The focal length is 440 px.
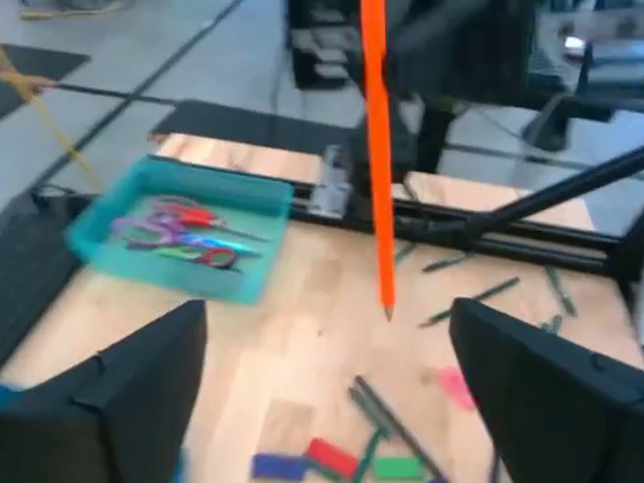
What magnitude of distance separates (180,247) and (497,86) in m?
0.483

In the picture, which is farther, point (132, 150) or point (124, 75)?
point (124, 75)

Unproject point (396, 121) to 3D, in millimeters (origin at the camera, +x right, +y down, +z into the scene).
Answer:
(92, -150, 552)

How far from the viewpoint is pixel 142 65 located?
121.90 inches

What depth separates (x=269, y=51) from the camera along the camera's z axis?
3.385m

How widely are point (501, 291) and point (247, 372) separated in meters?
0.359

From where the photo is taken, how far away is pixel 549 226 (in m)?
0.686

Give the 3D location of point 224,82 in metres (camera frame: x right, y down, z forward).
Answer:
(-0.681, -1.107, 2.990)

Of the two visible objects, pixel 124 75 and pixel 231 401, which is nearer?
pixel 231 401

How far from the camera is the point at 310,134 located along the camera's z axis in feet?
8.434

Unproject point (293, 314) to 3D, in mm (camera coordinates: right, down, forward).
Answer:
(-37, 93, 548)

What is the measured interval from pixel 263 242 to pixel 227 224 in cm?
6.6

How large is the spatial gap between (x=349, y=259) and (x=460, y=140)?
2.221 m

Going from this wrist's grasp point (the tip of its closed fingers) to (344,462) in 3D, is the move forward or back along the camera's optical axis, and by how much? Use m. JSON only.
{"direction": "forward", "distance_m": 0.311}

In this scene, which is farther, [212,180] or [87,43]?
[87,43]

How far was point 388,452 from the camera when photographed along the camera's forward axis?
0.438 m

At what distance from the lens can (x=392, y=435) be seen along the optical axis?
45.0cm

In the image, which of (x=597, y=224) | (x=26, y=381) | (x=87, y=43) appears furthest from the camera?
(x=87, y=43)

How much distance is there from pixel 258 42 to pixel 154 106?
1248 millimetres

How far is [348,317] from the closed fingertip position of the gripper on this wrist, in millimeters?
452

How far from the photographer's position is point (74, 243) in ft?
1.721

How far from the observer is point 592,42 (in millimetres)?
201

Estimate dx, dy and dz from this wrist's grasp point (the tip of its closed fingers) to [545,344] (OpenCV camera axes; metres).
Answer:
(0.038, -0.001, -0.028)

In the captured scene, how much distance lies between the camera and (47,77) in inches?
112.54

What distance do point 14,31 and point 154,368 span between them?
4.492 meters

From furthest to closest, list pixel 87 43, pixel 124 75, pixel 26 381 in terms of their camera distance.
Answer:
pixel 87 43 → pixel 124 75 → pixel 26 381

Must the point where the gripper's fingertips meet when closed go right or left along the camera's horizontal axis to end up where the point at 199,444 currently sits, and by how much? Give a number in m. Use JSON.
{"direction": "left", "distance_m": 0.126}
